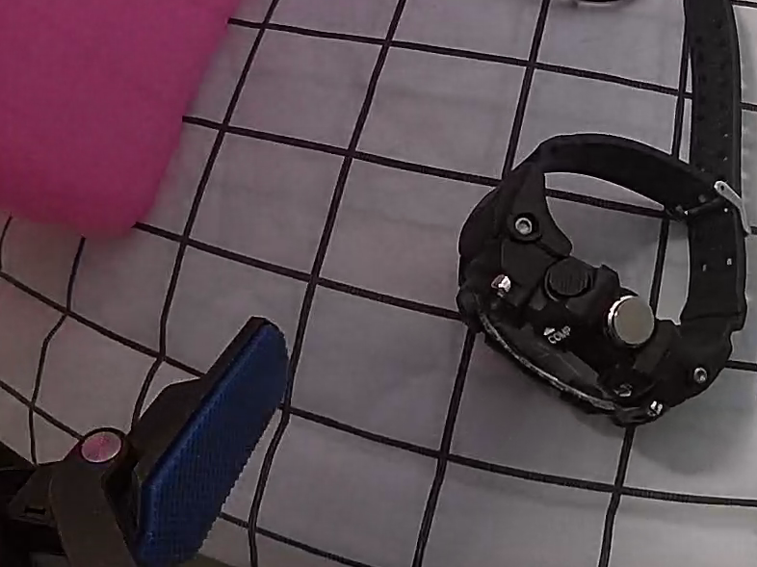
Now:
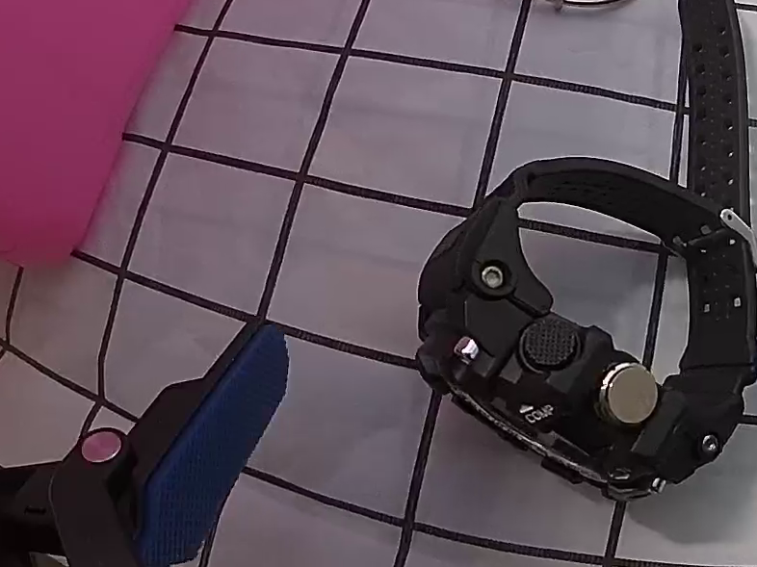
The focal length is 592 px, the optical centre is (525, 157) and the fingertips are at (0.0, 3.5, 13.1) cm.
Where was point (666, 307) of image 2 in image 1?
[669, 264]
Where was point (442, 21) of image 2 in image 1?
[471, 16]
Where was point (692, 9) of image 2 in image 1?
[695, 5]
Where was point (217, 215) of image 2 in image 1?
[271, 188]
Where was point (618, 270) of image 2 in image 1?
[627, 232]
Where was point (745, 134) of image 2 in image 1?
[739, 116]
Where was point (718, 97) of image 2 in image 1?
[716, 84]
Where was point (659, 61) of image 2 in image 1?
[663, 51]
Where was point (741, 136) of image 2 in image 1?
[735, 118]
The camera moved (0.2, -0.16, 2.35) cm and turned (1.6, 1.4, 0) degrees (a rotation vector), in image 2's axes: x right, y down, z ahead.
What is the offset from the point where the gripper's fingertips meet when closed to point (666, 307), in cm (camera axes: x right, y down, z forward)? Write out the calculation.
Same point in image 1: (669, 264)
Lens distortion: too large to triangulate
Depth by eye ~ 13.7 cm
Right of the camera ~ 3.4 cm
Down from the camera ~ 3.6 cm
From the fingertips = (right, down, depth) - fingertips = (3.4, 3.6, 13.7) - (0.0, 3.5, 13.1) = (3.4, 0.1, 0.6) cm
Between the fingers? maybe
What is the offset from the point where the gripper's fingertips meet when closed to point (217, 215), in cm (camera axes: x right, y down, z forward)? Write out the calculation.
Same point in image 1: (271, 188)
Lens distortion: too large to triangulate
Depth by eye ~ 14.4 cm
Right of the camera ~ -8.3 cm
Down from the camera ~ 1.6 cm
From the fingertips = (right, down, depth) - fingertips = (-8.3, 1.6, 14.4) - (0.0, 3.5, 13.1) = (-8.3, -1.9, 1.3) cm
Between the fingers? no
